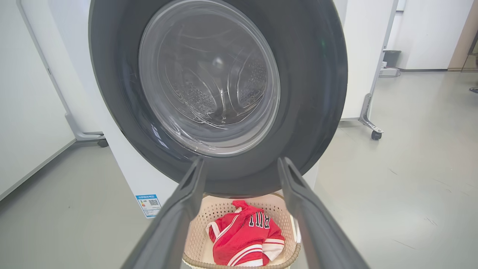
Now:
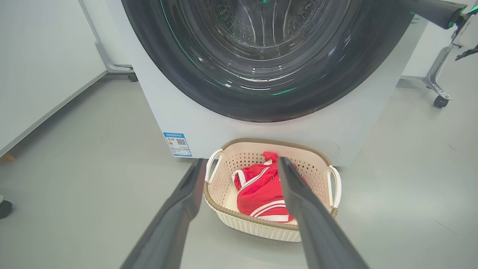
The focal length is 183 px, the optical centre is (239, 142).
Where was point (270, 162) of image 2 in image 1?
[240, 209]
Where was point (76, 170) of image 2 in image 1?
[41, 246]
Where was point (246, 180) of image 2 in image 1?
[220, 230]
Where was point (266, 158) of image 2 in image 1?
[236, 206]
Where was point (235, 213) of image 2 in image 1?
[213, 265]
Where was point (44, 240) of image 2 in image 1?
out of view
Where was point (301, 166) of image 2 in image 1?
[268, 208]
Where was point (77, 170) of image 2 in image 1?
[42, 246]
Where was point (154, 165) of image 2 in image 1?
[126, 231]
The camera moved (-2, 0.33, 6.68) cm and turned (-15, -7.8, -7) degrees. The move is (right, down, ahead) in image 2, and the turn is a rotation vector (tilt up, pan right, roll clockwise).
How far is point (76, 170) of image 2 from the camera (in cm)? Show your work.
Match in image 1: (41, 246)
Lens distortion: too large to triangulate
Depth ≈ 52.0 cm
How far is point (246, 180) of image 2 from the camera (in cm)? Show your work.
Match in image 1: (220, 230)
Lens distortion: small
Without the rotation = (220, 230) rotated by (15, 7.8, 7) degrees = (239, 175)
Disparity in x = 239 − 246 = -7 px, too small to triangulate
Depth ≈ 46.9 cm
